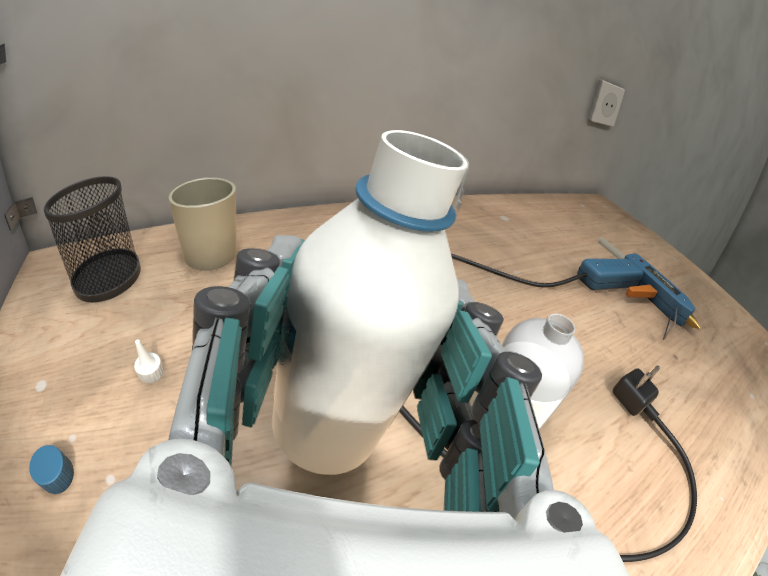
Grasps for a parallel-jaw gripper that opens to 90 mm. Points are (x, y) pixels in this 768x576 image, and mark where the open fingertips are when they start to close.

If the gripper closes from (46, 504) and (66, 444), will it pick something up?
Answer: Yes

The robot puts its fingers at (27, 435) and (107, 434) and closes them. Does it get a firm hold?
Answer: No

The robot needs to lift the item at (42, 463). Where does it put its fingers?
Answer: [[36, 500], [74, 445]]

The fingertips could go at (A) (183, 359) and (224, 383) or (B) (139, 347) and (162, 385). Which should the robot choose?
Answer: B

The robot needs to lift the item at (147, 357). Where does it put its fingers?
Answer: [[130, 356], [164, 379]]

